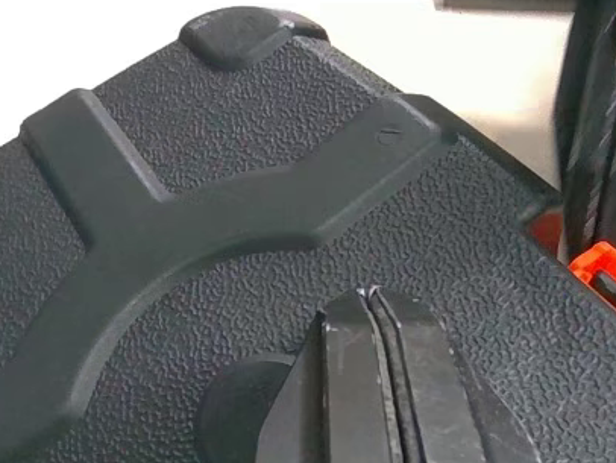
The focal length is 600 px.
Quick one: depth of the spot at pixel (325, 293)? Report lengths in millimeters. A rough figure will do. Format: JSON
Answer: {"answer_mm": 112}
Tell me the distance from the viewpoint to the spot at pixel (421, 445). Report lengths in millimeters. A rough figure will do. Format: JSON
Answer: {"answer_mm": 60}
The spot at pixel (407, 334) is how far from the camera? Report lengths in millimeters. A rough figure will do. Format: JSON
Answer: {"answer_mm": 80}
Give me the range from the camera to the spot at pixel (342, 386). Report lengths in millimeters. A rough figure will do. Format: JSON
Answer: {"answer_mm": 66}
How far does the camera sit from the spot at pixel (99, 437)? Report lengths in millimeters. A rough figure will do. Format: JSON
Answer: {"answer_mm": 103}
